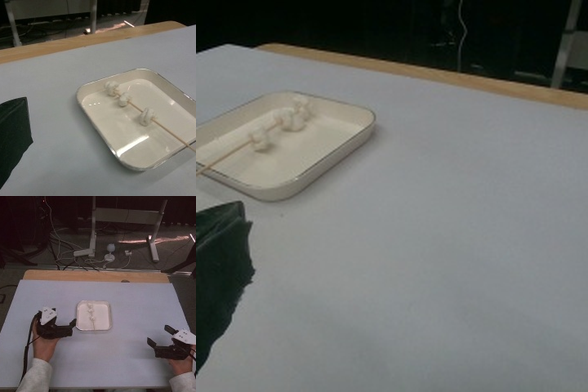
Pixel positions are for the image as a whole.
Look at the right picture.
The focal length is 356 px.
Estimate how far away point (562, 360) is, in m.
0.17
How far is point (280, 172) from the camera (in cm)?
30.3
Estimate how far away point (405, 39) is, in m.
1.62
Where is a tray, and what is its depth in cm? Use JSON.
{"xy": [276, 193], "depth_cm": 26.5}
